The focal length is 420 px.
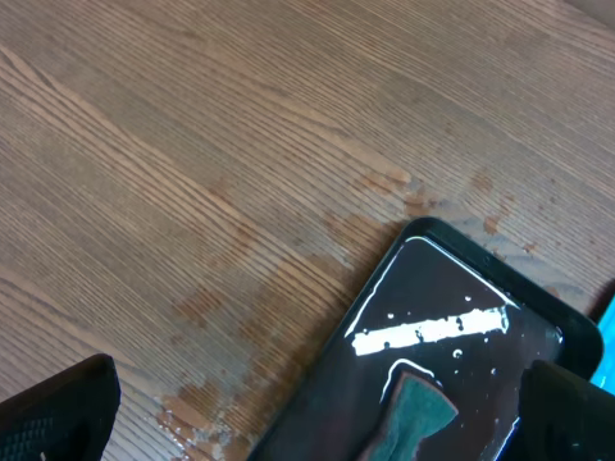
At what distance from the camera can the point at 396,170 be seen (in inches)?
15.38

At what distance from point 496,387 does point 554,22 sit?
367 millimetres

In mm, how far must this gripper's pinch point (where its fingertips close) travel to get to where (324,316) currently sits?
275

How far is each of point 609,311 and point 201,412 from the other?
0.362 m

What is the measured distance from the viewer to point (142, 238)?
1.260 ft

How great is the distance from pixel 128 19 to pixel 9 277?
276 millimetres

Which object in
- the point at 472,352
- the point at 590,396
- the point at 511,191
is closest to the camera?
the point at 590,396

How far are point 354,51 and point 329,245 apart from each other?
0.648 feet

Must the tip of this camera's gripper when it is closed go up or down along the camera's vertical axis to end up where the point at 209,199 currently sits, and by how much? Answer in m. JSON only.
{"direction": "up", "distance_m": 0.063}

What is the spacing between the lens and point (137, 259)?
1.248 feet

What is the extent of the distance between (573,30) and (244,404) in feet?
1.591

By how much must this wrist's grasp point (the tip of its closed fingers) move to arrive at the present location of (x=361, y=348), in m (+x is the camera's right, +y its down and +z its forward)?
(0.045, 0.068, 0.263)

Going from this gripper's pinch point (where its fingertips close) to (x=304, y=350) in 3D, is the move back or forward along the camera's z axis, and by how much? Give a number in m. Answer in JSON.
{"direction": "forward", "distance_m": 0.267}

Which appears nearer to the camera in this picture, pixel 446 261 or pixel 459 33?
pixel 446 261

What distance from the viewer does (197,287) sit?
374mm

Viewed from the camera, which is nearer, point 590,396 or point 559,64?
point 590,396

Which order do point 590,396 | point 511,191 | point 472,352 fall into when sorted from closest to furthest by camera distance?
point 590,396
point 472,352
point 511,191

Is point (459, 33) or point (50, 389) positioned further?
point (459, 33)

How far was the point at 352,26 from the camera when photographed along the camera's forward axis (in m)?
0.421

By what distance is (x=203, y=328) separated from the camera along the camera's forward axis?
36.8cm

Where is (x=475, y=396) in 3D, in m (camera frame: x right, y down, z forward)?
(0.144, 0.142, 0.349)

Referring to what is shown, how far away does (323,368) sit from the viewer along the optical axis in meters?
0.356

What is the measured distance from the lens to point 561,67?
40.7 centimetres

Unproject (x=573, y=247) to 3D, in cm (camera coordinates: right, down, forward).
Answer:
(24.5, 1.6, 37.3)

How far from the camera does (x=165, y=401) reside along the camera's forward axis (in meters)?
0.357

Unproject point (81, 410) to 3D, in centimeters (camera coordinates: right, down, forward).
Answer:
(-4.4, 3.5, 8.2)

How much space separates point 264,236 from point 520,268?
0.235 metres
